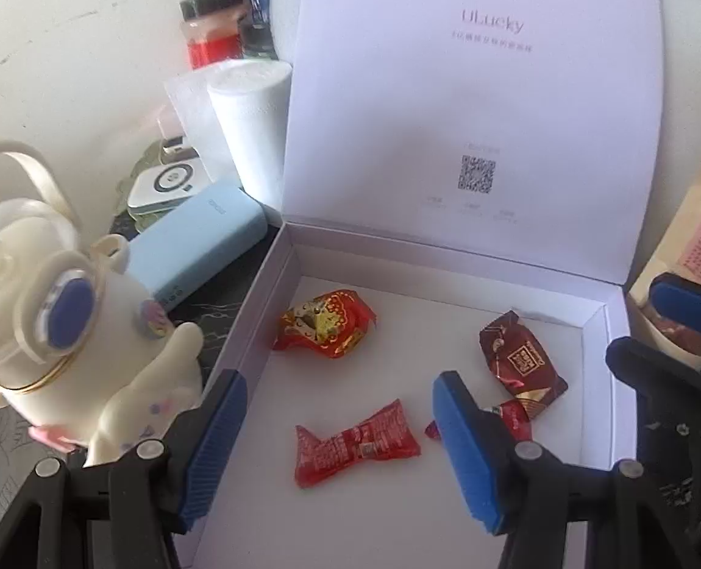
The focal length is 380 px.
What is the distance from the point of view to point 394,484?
0.626 feet

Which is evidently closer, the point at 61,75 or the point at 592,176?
the point at 592,176

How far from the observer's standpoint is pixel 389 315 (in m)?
0.252

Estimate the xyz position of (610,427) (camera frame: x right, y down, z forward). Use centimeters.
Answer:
(15.0, 8.3, 16.6)

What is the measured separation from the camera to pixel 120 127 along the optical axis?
1.215ft

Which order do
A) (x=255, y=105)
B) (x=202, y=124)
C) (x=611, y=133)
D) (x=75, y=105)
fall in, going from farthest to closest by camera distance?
(x=75, y=105)
(x=202, y=124)
(x=255, y=105)
(x=611, y=133)

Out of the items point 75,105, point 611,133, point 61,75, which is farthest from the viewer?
point 75,105

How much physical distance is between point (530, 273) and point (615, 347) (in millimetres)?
117

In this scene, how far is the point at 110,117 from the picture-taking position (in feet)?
1.165

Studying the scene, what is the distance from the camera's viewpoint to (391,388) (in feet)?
0.735

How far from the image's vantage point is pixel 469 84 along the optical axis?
0.174 meters

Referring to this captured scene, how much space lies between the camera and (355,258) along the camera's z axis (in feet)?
0.792

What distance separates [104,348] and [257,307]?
97 mm

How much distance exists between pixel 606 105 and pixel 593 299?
123 mm

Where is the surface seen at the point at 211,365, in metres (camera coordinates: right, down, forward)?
(-0.094, 0.056, 0.239)

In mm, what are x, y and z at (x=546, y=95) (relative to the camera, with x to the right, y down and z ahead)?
(108, -102, 165)

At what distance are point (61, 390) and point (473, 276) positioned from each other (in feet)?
0.749

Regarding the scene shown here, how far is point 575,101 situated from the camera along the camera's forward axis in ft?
0.529

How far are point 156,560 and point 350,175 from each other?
0.202m

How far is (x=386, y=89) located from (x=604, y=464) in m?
0.246

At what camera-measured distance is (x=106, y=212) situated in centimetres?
46.3

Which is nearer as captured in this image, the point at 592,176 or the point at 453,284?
the point at 592,176
